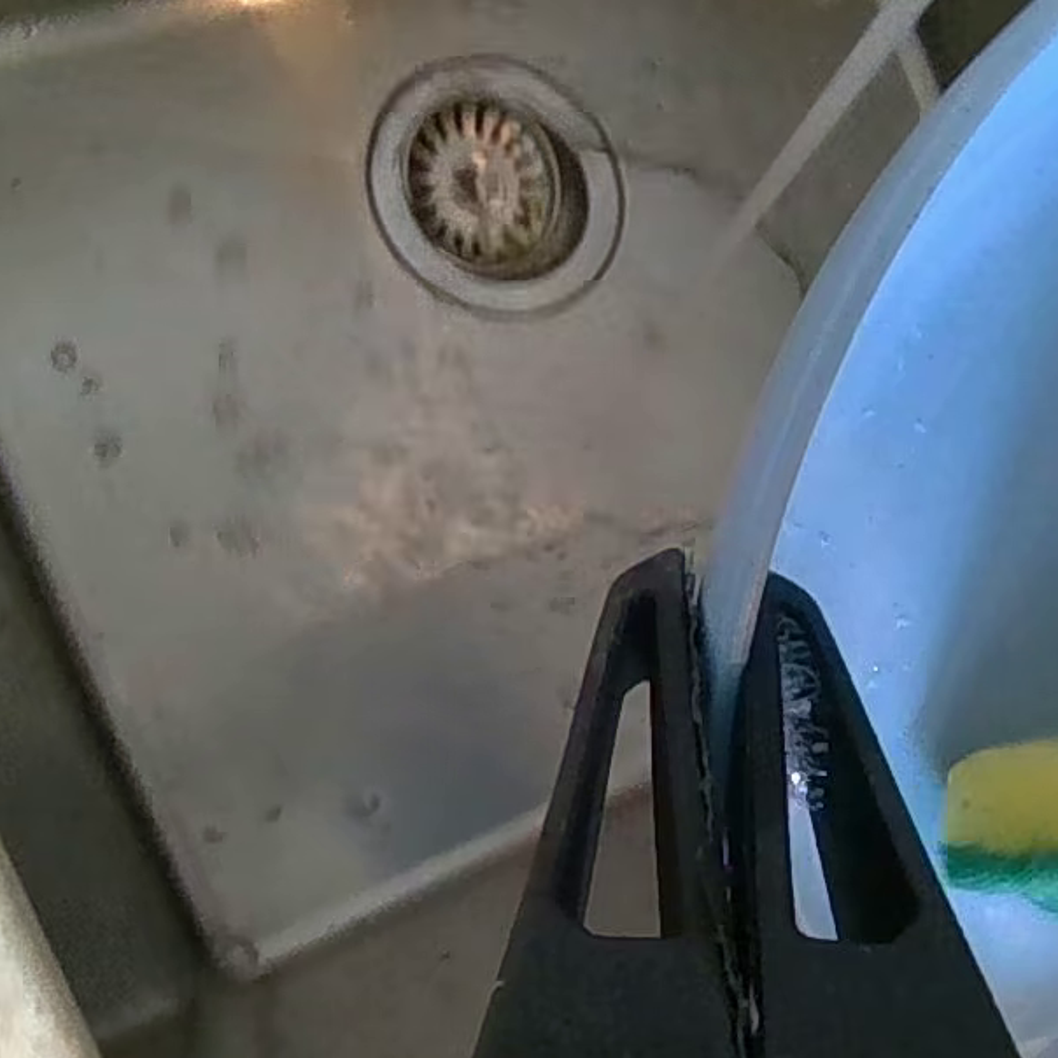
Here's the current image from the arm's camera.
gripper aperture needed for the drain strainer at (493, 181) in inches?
4.6
